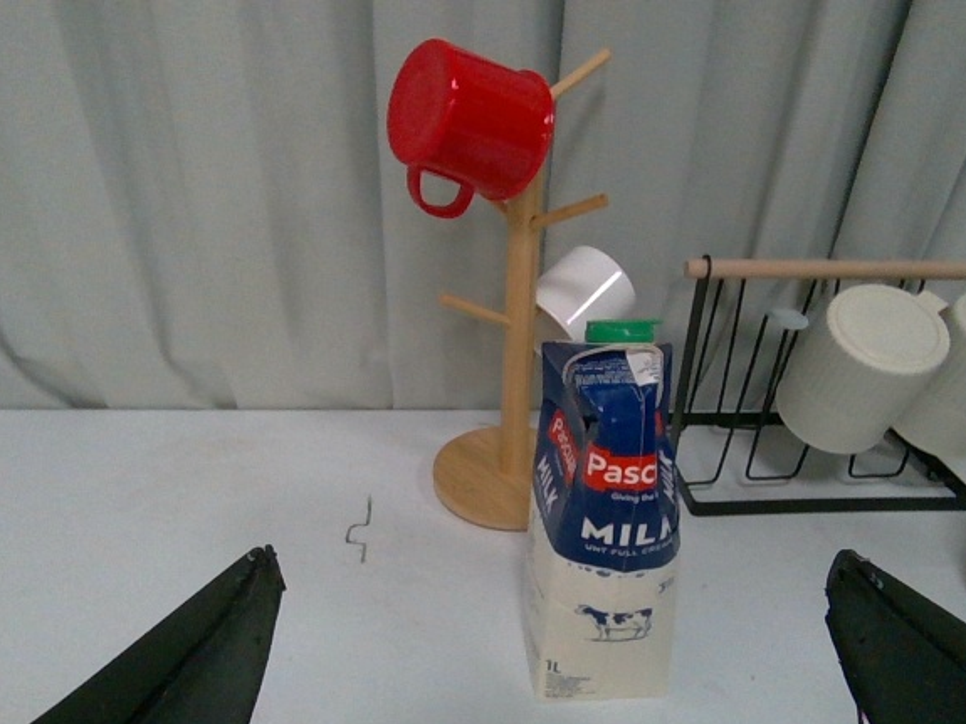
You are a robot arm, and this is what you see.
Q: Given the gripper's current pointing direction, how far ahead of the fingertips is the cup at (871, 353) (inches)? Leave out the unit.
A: 11.7
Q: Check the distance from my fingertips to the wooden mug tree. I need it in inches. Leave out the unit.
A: 16.9
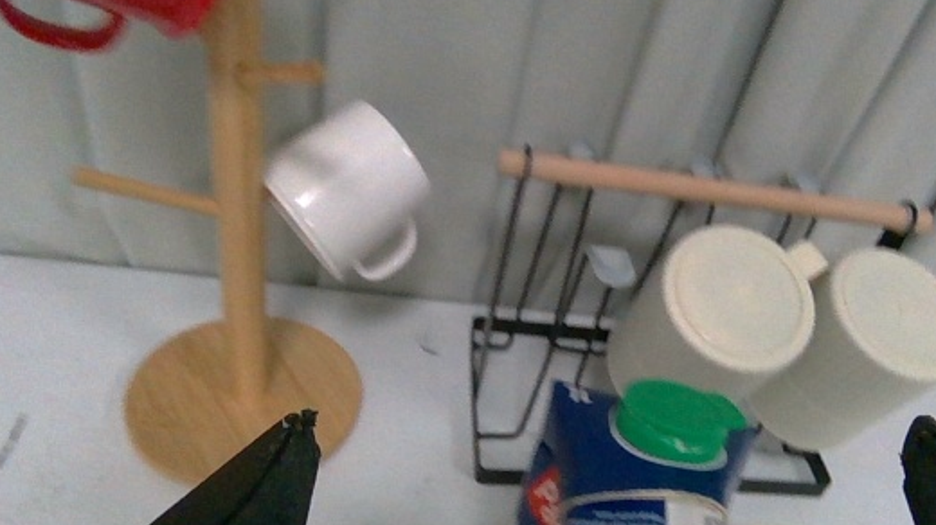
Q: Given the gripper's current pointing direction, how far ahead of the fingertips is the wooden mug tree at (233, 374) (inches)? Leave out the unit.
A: 9.2
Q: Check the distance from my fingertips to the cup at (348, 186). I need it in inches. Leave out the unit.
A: 10.4
